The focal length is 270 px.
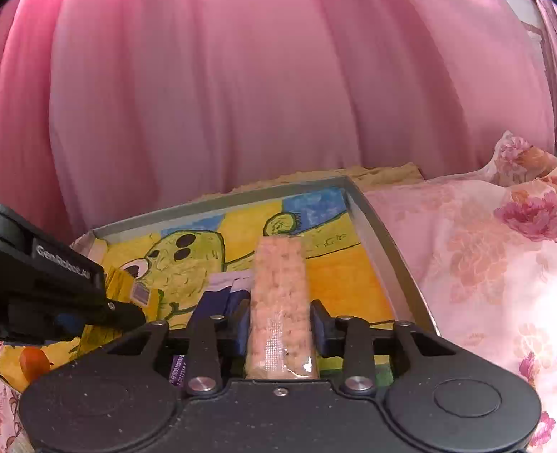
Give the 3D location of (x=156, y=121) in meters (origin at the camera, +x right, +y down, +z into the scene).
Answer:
(-0.228, -0.200, 0.440)

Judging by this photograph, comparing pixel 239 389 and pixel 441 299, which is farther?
pixel 441 299

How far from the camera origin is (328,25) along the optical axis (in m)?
0.32

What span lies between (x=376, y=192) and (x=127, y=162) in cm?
43.8

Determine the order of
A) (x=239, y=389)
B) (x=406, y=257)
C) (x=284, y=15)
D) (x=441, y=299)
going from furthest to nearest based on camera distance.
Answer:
1. (x=284, y=15)
2. (x=406, y=257)
3. (x=441, y=299)
4. (x=239, y=389)

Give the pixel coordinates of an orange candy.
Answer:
(33, 361)

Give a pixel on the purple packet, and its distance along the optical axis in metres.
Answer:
(221, 285), 0.213 metres

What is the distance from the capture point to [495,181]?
22.4cm

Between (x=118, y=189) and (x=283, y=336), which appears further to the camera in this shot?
(x=118, y=189)

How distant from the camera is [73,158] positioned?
374 millimetres

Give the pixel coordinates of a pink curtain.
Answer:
(277, 84)

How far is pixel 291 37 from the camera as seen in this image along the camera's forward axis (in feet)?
1.09

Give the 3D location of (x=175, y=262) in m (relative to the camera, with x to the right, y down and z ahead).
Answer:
(-0.109, 0.037, 0.265)

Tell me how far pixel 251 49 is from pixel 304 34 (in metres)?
0.09

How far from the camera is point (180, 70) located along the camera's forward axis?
0.40 meters

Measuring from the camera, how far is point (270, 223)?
0.925ft

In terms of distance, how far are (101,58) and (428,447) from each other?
0.57 m

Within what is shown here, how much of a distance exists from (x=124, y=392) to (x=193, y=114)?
0.47 m

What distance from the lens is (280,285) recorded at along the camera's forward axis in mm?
132

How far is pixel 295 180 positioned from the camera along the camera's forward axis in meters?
0.46
